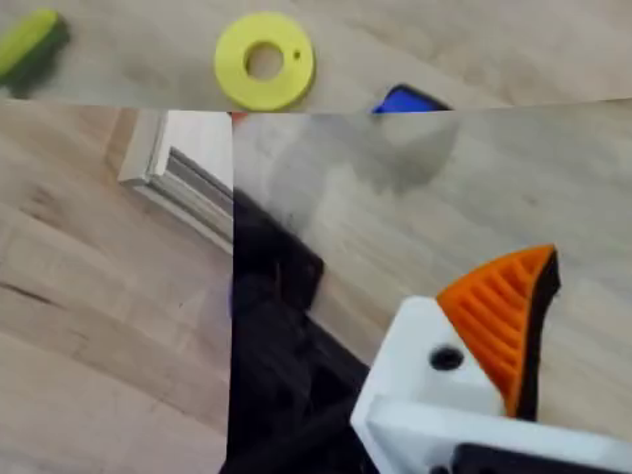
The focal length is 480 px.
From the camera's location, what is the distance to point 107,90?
0.451 m

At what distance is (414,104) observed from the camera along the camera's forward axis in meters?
0.398

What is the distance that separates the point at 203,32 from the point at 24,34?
0.157m

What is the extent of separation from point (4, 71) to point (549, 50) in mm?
486

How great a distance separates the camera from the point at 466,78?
429 mm

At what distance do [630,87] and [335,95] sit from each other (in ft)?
0.850

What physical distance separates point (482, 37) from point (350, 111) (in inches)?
5.31

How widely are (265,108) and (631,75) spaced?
0.324 metres

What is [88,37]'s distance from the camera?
45.3 cm

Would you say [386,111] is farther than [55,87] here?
No

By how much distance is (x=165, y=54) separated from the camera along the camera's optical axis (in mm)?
448

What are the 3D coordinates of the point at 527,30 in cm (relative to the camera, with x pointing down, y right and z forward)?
(-18.5, 18.9, 42.7)

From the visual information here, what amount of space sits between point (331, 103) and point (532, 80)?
0.591ft

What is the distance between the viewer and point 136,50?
45.0cm

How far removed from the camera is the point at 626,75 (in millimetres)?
420

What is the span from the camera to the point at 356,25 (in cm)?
43.7

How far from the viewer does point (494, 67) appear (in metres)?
0.428

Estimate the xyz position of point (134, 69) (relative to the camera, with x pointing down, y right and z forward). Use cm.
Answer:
(-15.8, -17.0, 45.0)

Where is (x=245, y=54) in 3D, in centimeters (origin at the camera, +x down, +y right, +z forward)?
(-16.4, -6.3, 43.0)
